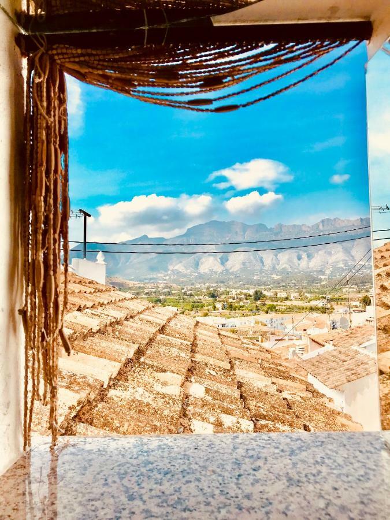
[request] What's the distance to the hanging curtain strand at (43, 231) from the camera position? Use a full sentence.
[reply] In this image, the depth of the hanging curtain strand at (43, 231) is roughly 118.6 centimeters.
[request] distance from camera to the spot at pixel (325, 32)? Use a full sentence.
[reply] Judging by eye, the spot at pixel (325, 32) is 121.3 centimeters from the camera.
[request] From where this photo was taken, how far away is the spot at pixel (51, 218)? Use a full sentence.
[reply] From where the picture was taken, the spot at pixel (51, 218) is about 118.2 centimeters away.
[request] How far from the camera would you say the spot at pixel (29, 287) is? Use a full sentence.
[reply] The spot at pixel (29, 287) is at a depth of 118.5 centimeters.
[request] Report the depth value at the spot at pixel (115, 76). Use a full sentence.
[reply] The distance between the lens and the spot at pixel (115, 76) is 119.2 centimeters.
[request] How long would a straight line from the hanging curtain strand at (43, 231) to the spot at pixel (51, 218) be? Use a full sentence.
[reply] distance from the hanging curtain strand at (43, 231) to the spot at pixel (51, 218) is roughly 3.8 centimeters
